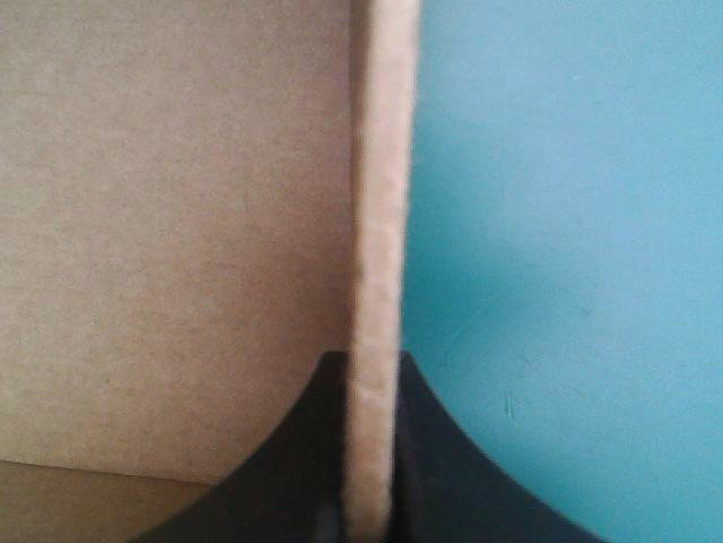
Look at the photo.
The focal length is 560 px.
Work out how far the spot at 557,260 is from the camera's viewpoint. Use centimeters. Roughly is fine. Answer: 17
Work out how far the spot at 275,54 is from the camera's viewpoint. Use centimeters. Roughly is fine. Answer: 16
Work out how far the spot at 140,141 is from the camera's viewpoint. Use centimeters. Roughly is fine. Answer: 16
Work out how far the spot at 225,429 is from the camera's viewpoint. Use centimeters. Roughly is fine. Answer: 18
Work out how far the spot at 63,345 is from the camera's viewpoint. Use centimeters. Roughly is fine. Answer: 18
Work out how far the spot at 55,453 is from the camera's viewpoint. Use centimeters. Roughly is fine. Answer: 18
